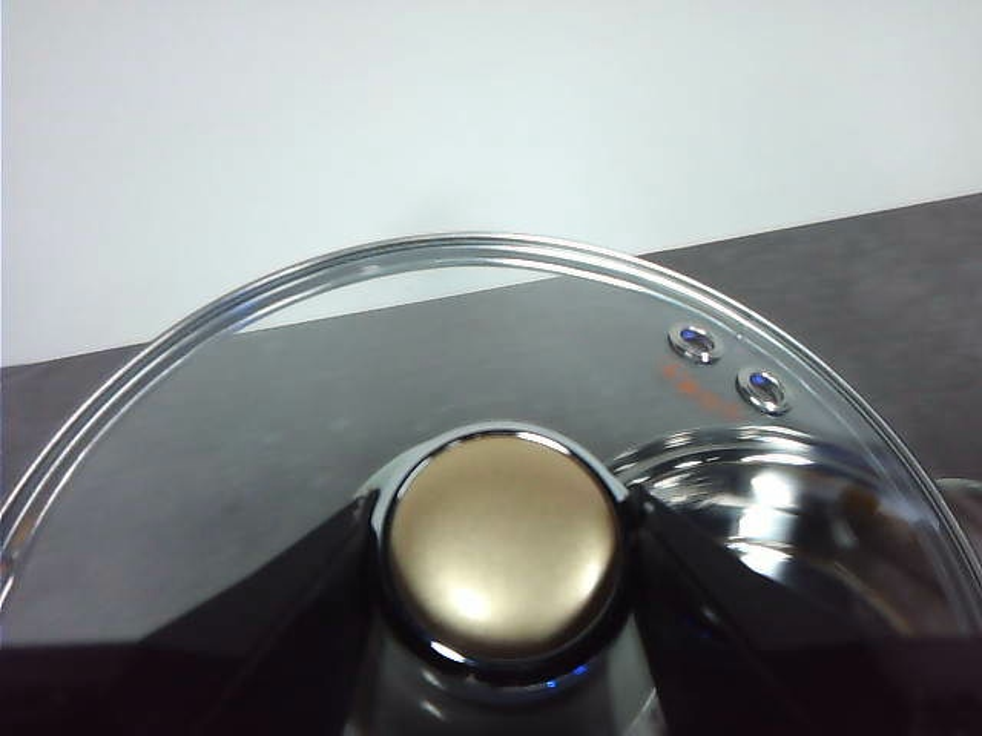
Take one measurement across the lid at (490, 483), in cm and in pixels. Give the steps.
Real size ≈ 22.9 cm
Endpoints: (19, 483), (932, 483)
Apparent size = 932 − 19 = 913 px
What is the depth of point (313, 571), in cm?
9.7
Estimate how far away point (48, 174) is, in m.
0.704
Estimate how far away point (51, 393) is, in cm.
76.7
